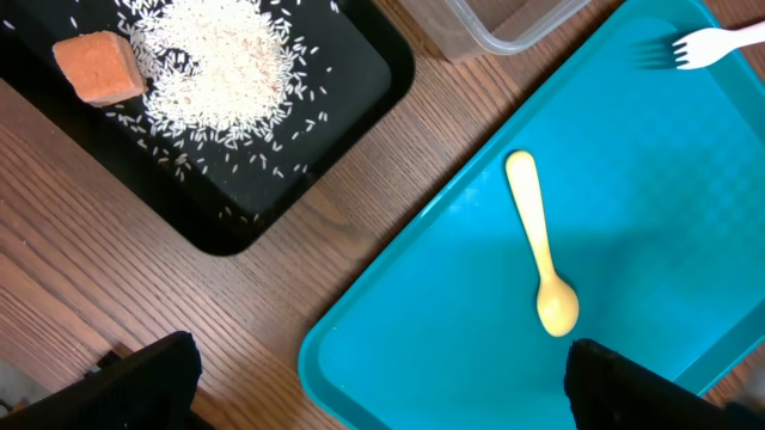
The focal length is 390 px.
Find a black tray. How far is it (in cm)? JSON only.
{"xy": [365, 51], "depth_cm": 27.1}
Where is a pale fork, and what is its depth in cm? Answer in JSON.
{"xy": [708, 43], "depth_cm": 27.1}
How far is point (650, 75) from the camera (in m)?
0.293
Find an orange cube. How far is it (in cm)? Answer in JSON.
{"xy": [93, 55], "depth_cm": 23.3}
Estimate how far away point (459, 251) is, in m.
0.307
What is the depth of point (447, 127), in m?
0.289
